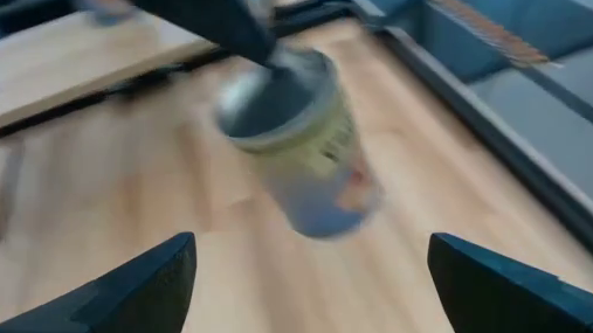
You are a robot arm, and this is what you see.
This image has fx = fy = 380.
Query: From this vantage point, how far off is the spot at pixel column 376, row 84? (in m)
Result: approximately 0.526 m
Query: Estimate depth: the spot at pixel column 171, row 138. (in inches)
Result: approximately 20.8 in
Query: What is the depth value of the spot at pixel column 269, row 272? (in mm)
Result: approximately 361 mm
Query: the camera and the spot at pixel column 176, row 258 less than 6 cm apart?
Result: no
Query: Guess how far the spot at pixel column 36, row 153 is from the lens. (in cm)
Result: approximately 55.8 cm
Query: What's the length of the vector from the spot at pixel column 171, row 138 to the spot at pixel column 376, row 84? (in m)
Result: approximately 0.293 m
